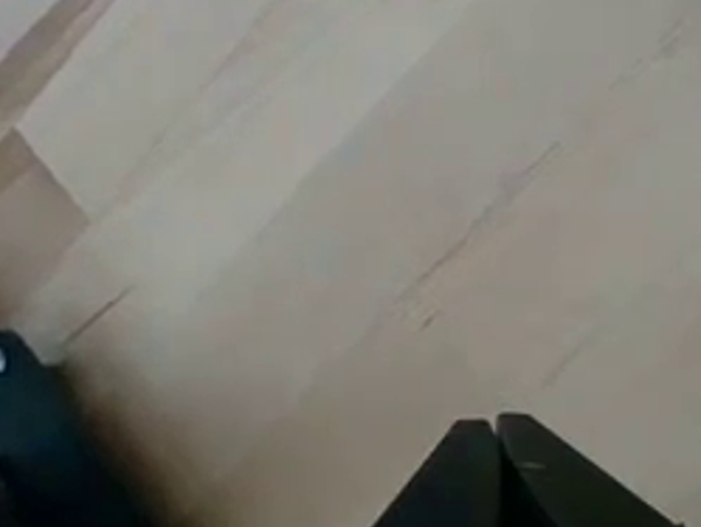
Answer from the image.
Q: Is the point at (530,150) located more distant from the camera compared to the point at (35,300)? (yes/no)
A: No.
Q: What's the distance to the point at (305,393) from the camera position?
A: ~28.0 cm.
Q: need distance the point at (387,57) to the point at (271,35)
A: ~3.9 cm.
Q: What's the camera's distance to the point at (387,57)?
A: ~27.3 cm.
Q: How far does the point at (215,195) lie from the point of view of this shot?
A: ~29.3 cm.
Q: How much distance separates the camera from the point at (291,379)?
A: ~28.1 cm.
